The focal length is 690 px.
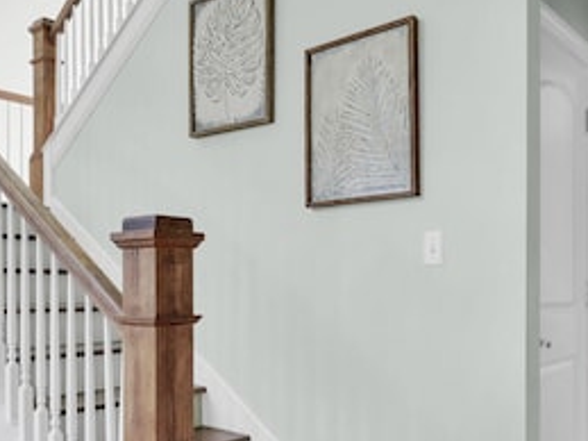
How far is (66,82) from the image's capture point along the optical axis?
3.68 m

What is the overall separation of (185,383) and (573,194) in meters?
2.00

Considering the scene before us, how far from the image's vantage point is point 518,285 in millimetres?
2092

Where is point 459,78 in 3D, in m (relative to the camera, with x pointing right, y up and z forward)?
(0.52, 0.44, 2.27)

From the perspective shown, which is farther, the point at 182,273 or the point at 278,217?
the point at 278,217

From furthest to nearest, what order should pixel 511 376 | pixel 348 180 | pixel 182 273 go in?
pixel 348 180 > pixel 511 376 > pixel 182 273

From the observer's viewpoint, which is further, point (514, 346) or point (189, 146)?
point (189, 146)

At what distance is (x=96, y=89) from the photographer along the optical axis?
3431 mm

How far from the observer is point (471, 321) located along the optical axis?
218 cm

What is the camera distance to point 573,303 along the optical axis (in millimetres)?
2853

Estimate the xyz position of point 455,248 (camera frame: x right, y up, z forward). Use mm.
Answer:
(508, -97, 2234)

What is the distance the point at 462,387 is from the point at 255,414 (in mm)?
889

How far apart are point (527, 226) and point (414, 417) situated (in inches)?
28.3

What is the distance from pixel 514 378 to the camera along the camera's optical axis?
2078mm

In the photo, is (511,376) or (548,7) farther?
(548,7)

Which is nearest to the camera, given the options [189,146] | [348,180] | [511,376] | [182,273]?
[182,273]

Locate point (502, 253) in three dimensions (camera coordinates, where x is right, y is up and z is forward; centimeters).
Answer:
(63, -11, 214)

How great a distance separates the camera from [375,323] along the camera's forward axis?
2.39 meters

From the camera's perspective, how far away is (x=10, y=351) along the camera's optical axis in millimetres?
2028

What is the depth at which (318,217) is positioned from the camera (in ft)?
8.40

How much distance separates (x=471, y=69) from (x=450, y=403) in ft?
3.46

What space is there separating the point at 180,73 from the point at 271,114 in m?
0.60

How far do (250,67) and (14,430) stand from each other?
1.63 meters
